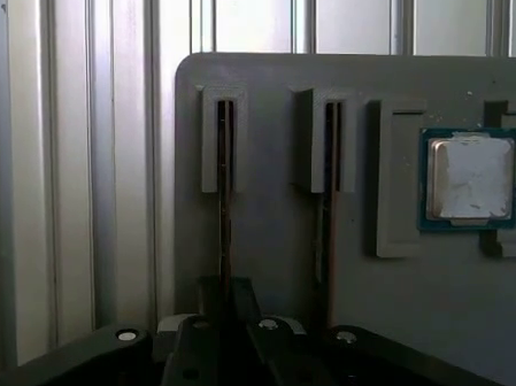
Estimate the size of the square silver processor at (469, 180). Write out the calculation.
Real size ~ 3.3 cm
Opposite edges: (468, 225), (472, 132)
Apparent size = sqrt((472 - 468)**2 + (225 - 132)**2) = 93 px
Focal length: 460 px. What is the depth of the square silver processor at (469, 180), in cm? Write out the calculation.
Depth = focal length * real size / apparent size = 460 * 3.3 / 93 = 16.3 cm
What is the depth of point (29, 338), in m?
0.178
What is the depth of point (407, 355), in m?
0.097
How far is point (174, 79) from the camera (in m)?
0.174
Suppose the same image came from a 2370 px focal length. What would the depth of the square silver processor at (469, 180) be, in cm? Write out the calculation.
Depth = focal length * real size / apparent size = 2370 * 3.3 / 93 = 84.1 cm
